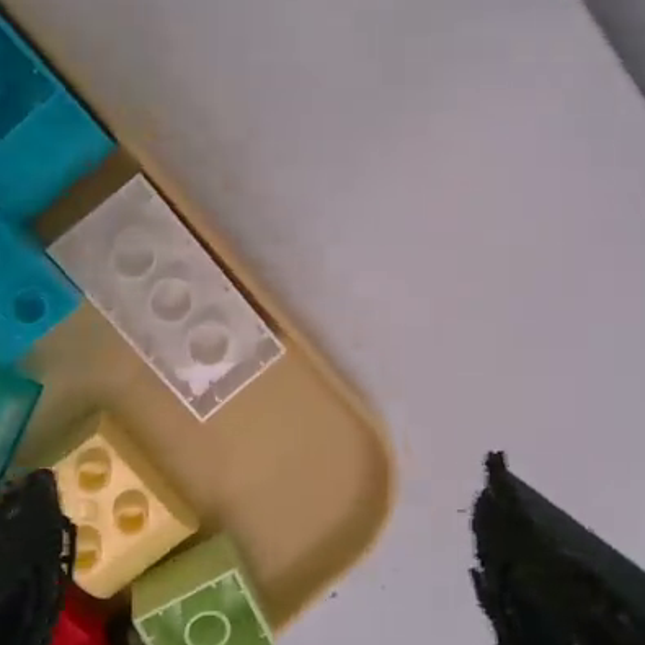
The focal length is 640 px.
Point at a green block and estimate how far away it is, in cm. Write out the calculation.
Pixel: (204, 608)
Edge pixels: (131, 598), (257, 598)
Size in the image = 257 - 131 = 126 px
Actual size: about 3.7 cm
Depth = focal length * actual size / size in the image = 640 * 3.7 / 126 = 18.8 cm
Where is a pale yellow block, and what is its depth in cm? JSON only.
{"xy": [118, 507], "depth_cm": 17.6}
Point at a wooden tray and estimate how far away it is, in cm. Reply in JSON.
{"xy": [355, 534], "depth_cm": 20.7}
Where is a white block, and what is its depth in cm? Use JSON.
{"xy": [164, 299], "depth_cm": 17.6}
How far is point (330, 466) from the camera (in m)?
0.201
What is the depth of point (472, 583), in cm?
22.3
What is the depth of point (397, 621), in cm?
22.0
